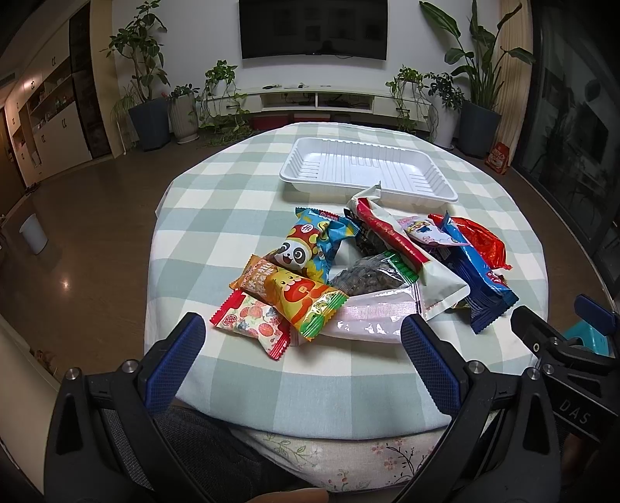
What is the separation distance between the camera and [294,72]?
1.847 metres

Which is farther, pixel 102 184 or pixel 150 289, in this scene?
pixel 102 184

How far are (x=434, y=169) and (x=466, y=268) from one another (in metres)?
0.270

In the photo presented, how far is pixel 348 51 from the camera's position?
1649 millimetres

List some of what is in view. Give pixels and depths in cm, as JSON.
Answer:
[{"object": "strawberry-print packet", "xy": [252, 323], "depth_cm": 19.1}, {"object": "empty white tray", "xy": [366, 168], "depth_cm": 42.7}, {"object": "checked tabletop", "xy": [240, 201], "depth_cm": 35.0}]

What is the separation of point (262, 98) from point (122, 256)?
173.2 centimetres

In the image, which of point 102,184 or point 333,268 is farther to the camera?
point 102,184

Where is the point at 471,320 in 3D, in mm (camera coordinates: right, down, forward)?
(168, 71, 188)

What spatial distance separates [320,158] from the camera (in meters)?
0.455

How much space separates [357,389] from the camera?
0.161 m

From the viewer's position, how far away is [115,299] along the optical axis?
82.8 centimetres

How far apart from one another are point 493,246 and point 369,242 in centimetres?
14.6

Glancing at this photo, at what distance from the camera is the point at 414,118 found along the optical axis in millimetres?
1797

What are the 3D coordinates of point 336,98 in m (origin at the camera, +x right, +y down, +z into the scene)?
(0.321, -1.435, 1.953)

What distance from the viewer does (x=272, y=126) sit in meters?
2.064

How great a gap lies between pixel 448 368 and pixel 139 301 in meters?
1.079

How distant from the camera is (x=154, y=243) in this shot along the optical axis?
0.951 feet

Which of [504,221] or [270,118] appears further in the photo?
[270,118]
